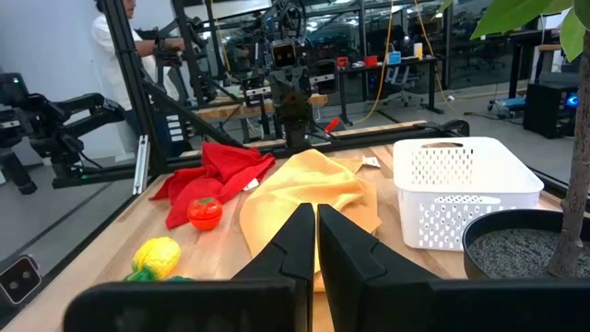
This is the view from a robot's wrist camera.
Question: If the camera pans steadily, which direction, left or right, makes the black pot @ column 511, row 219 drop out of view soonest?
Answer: Left.

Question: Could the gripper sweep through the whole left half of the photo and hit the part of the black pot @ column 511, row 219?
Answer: No.

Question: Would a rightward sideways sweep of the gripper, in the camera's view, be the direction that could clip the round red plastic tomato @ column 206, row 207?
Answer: No.

